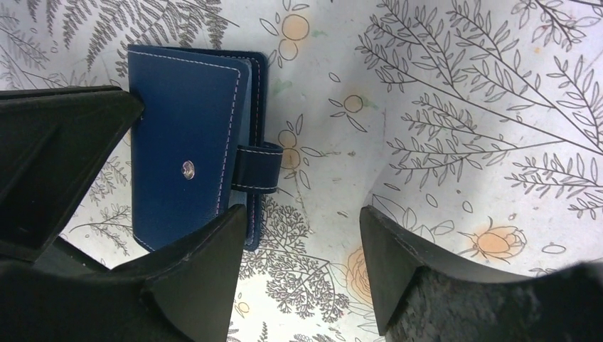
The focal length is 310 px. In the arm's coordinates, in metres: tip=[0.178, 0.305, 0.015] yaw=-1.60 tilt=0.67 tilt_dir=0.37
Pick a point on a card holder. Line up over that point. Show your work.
Card holder: pixel (206, 163)
Where the gripper would land: (309, 204)
Offset right in the picture ~ -0.041 m
Offset up in the picture ~ 0.025 m
Picture right, in the arm's axes = (cos(yaw), sin(yaw)) = (cos(-1.60), sin(-1.60)) = (-0.029, -1.000)
Picture up, in the arm's axes = (-sin(yaw), cos(yaw)) = (1.000, -0.029)
Move = offset right * picture right + offset up * picture up = -0.041 * (-0.029, -1.000) + 0.025 * (1.000, -0.029) = (0.026, 0.040) m
New position = tip + move = (0.178, 0.305) + (0.026, 0.040) = (0.204, 0.345) m
Length of the move = sqrt(0.026**2 + 0.040**2) = 0.048 m
Already lined up (within 0.02 m)? 0.048 >= 0.02, so no
